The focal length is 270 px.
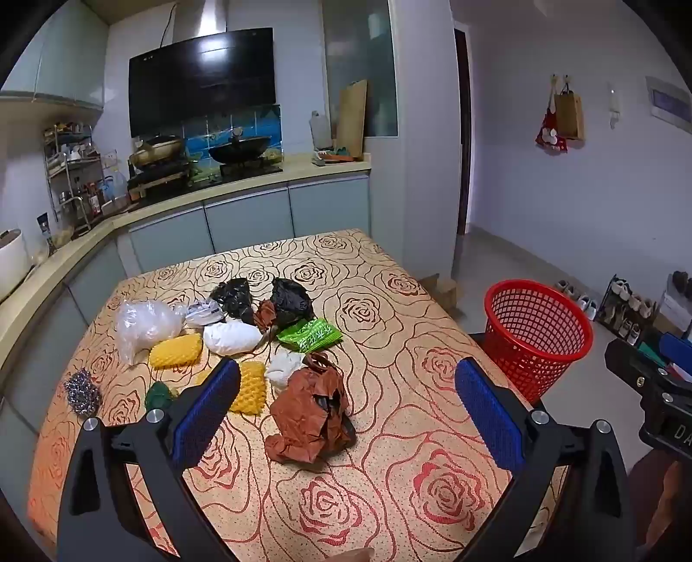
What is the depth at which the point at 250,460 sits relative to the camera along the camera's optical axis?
7.53 inches

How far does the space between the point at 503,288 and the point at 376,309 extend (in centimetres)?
24.2

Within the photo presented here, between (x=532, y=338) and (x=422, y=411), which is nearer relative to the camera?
(x=422, y=411)

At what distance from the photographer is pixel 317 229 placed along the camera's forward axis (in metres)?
1.185

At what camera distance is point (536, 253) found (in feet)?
5.772

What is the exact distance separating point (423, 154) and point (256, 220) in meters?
0.725

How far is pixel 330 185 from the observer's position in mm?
1110

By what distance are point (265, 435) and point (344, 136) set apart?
130.6cm

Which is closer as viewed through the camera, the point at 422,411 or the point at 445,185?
the point at 422,411

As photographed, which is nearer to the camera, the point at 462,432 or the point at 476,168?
the point at 462,432

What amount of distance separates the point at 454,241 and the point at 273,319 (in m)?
1.113

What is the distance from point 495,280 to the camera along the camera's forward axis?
5.373ft

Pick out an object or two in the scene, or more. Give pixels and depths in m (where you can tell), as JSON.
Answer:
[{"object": "green wrapper", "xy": [309, 335], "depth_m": 0.297}, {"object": "clear bag", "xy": [144, 322]}, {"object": "silvery scrubber", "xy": [82, 391]}, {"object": "rose-patterned table", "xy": [389, 432], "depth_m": 0.214}, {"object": "crumpled brown bag", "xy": [309, 414], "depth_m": 0.177}, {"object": "kitchen counter", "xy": [249, 183], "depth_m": 0.971}]

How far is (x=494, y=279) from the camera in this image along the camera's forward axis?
65.39 inches

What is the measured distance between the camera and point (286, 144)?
142.0 centimetres

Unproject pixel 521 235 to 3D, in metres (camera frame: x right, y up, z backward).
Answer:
(1.467, 0.432, -1.851)

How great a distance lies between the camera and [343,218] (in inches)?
47.66

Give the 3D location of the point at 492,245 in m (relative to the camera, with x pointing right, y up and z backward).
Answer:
(1.316, 0.379, -2.120)
